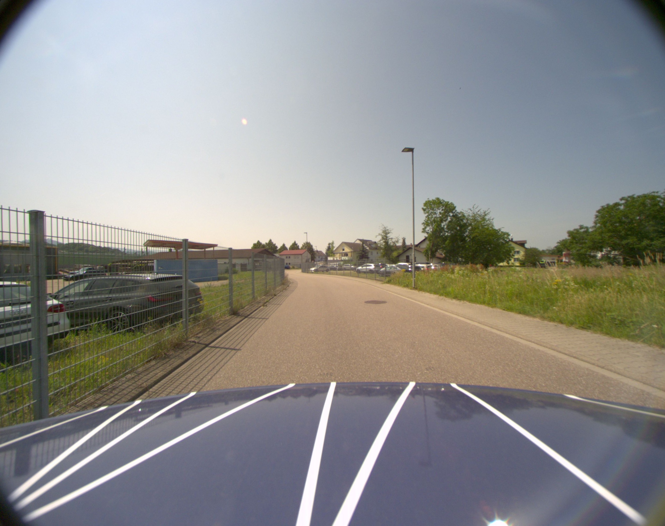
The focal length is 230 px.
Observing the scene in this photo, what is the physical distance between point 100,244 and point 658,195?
60423 millimetres

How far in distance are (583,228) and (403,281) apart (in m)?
43.6

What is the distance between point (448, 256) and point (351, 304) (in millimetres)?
50012

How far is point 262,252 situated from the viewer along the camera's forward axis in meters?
72.6

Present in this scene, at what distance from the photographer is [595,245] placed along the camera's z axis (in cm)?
3807

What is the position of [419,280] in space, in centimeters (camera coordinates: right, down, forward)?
(483, 84, 1321)

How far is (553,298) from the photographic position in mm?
6031

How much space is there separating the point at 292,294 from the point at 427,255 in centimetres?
4992

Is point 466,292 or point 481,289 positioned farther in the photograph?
point 466,292

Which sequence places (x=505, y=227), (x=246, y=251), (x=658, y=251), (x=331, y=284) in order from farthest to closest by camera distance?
(x=246, y=251), (x=505, y=227), (x=658, y=251), (x=331, y=284)

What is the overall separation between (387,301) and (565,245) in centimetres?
5187

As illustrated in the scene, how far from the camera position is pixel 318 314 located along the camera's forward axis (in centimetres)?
786

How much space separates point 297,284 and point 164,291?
15.8 m

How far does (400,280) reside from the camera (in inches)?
636

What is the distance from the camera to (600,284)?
241 inches

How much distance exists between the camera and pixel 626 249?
36.1 metres

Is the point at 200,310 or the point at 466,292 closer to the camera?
the point at 200,310

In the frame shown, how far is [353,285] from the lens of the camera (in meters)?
17.7

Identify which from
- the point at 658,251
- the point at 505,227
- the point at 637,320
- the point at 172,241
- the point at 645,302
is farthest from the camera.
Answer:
the point at 505,227

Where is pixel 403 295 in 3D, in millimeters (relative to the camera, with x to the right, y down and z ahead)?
(3473, 1463, 11575)

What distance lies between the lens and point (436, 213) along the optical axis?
167 ft

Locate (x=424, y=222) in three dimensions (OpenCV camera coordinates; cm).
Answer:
(2023, -947, 5180)

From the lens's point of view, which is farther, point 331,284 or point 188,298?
point 331,284
